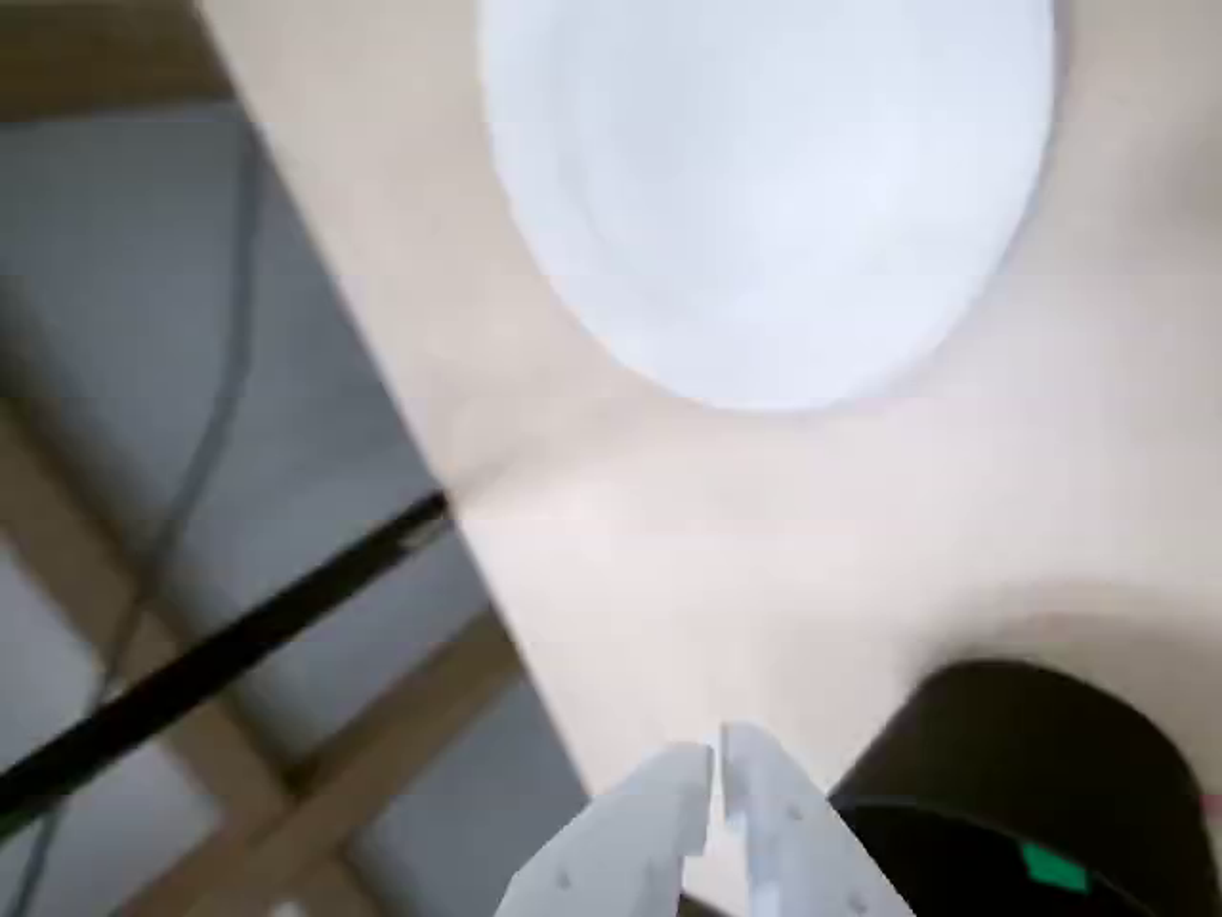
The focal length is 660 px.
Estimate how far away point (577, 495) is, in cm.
32.1
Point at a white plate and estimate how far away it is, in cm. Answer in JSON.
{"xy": [764, 172], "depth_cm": 19.8}
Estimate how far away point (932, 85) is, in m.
0.164
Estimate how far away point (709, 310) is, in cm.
22.7
